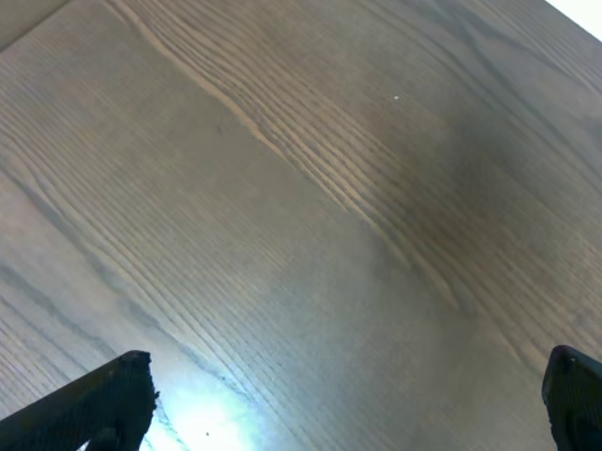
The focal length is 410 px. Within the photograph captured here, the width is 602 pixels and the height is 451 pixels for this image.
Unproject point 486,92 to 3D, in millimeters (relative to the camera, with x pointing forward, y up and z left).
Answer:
(424, 143, -200)

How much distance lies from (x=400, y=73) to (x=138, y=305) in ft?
1.136

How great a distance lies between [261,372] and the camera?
1.192ft

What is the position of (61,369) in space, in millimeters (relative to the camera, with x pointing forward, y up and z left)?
(369, -123, 204)

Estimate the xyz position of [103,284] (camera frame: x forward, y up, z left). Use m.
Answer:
(0.385, -0.053, 0.176)

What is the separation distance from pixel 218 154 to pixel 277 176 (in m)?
0.062

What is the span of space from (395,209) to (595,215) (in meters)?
0.206

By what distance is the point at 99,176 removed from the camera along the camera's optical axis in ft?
1.342

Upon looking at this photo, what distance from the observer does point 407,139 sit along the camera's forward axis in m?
0.413

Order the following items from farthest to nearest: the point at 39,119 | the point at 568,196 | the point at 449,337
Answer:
the point at 39,119 → the point at 568,196 → the point at 449,337

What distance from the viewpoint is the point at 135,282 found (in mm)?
385

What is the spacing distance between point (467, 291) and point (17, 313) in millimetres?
404

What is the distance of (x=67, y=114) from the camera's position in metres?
0.425

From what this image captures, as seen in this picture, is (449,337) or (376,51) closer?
(449,337)

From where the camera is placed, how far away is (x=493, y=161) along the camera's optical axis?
40.5 cm

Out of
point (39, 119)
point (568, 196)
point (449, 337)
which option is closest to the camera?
point (449, 337)

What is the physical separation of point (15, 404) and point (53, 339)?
58 mm

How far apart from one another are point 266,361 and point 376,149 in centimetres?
22.8

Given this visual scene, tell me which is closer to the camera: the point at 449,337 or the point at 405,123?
the point at 449,337

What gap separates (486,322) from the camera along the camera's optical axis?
367 mm

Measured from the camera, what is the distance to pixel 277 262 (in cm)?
38.6

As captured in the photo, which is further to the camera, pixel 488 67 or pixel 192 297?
pixel 488 67

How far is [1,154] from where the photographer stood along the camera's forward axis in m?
0.416
